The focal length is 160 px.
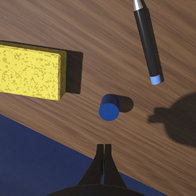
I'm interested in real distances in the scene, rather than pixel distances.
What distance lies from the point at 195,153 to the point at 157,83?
14.3cm

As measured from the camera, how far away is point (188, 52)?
19.0cm

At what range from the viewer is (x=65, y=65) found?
8.00 inches

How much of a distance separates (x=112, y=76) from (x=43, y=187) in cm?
30.3

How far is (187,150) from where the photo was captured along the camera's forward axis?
0.248 metres

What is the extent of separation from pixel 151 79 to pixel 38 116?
0.582ft

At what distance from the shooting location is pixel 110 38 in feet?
0.642

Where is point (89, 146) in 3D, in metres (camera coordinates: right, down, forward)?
(-0.014, 0.080, 0.268)

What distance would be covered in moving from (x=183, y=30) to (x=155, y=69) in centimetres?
5.4

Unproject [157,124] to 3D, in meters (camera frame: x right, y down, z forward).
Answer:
(0.089, 0.040, 0.236)

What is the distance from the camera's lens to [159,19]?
0.592 feet

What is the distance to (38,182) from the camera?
36.7 cm

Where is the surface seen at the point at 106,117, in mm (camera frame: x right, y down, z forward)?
(11, 25, 206)

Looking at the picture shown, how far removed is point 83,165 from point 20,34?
37.9cm

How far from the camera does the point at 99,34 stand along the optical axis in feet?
0.641

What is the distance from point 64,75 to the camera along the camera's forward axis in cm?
20.8

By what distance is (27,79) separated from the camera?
196 mm
